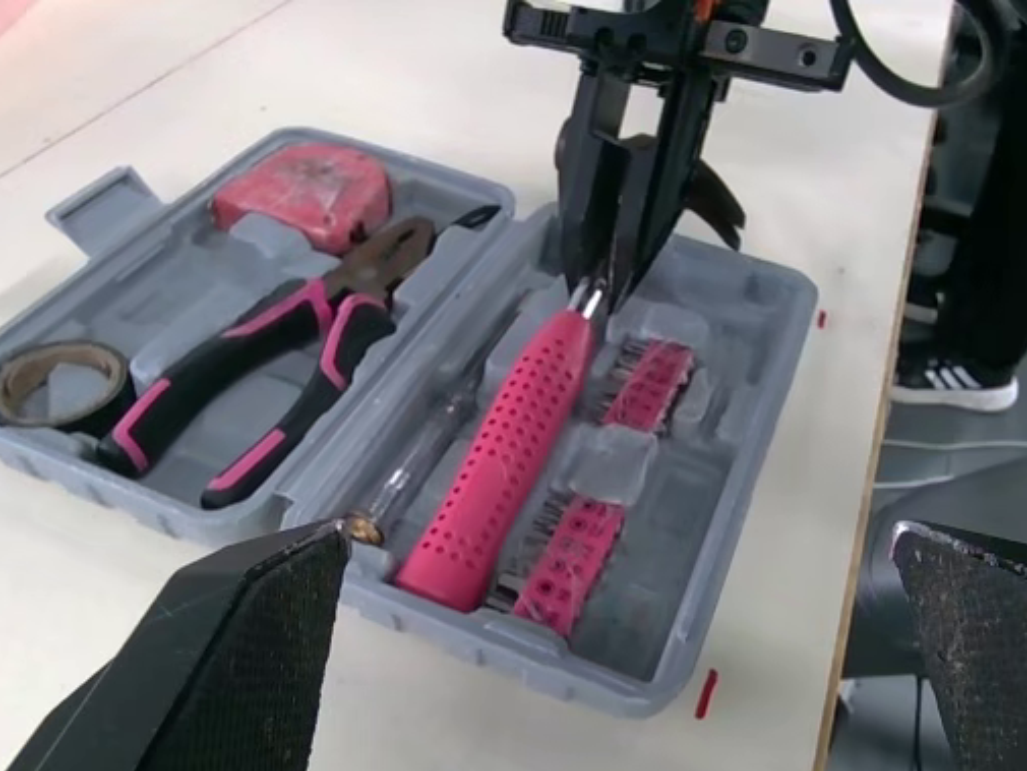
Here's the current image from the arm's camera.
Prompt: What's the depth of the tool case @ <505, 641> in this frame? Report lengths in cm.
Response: 20.5 cm

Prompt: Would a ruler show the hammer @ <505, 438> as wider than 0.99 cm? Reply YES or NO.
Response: YES

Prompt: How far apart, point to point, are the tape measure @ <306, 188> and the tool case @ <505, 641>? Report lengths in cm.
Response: 21.8 cm

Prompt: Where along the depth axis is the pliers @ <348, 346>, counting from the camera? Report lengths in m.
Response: 0.275 m

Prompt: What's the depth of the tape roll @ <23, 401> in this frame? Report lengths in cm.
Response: 25.5 cm

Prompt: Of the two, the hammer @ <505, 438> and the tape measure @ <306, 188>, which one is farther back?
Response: The tape measure

